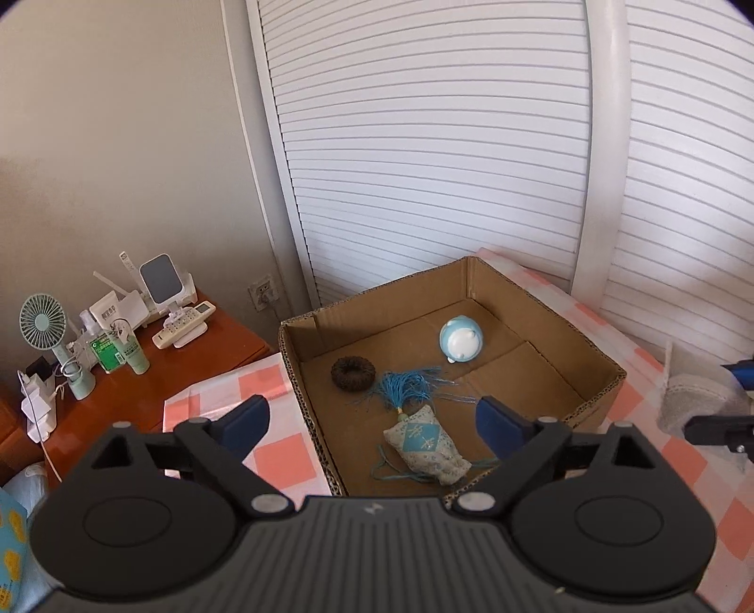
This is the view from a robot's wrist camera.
Operator: The cardboard box at (599, 377) would linger in the frame longest under a pan in which direction, right or left?
Robot: Right.
Operator: With the gripper at the image centre, which of its sides is more likely to bump the cardboard box at (599, 377), right or left?
Robot: Right.
